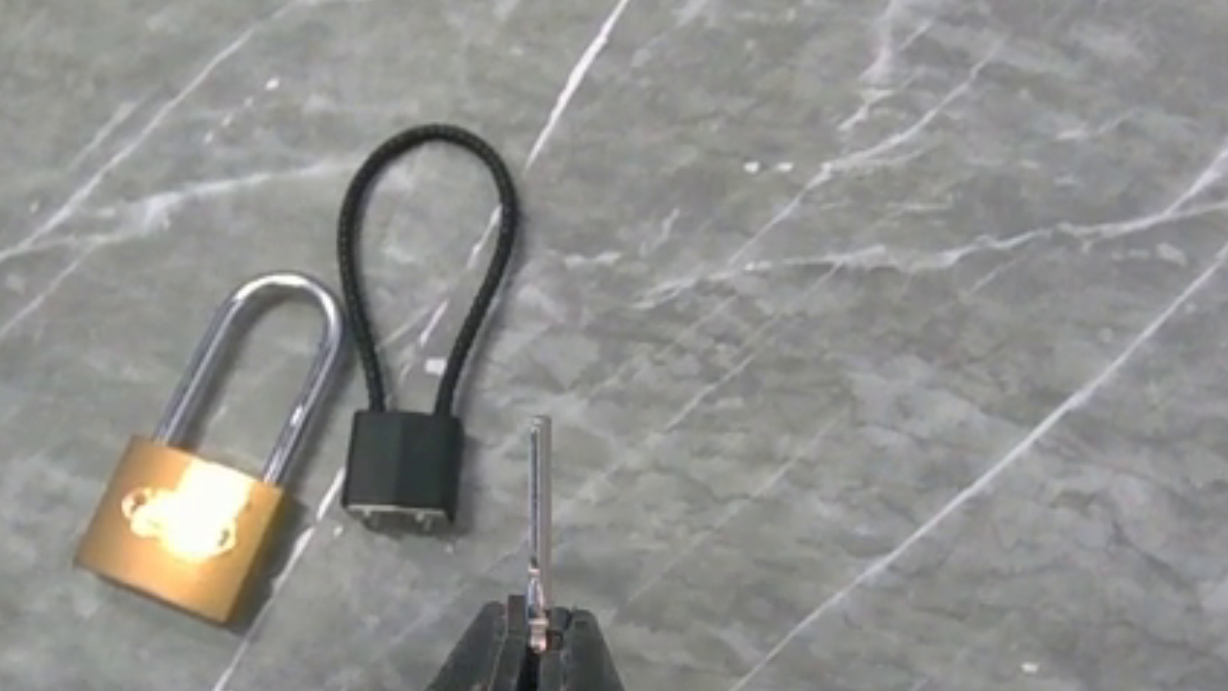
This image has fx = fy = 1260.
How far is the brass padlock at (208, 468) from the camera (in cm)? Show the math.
True size ≈ 11.5 cm
Opposite edges: (152, 595), (295, 274)
Size in the image = √((295 − 152)² + (595 − 274)²) = 351 px
Distance from the camera = focal length × true size / size in the image = 1260 × 11.5 / 351 = 41.3 cm
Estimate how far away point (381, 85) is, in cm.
44.2
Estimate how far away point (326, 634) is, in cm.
38.8
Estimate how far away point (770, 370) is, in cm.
39.2
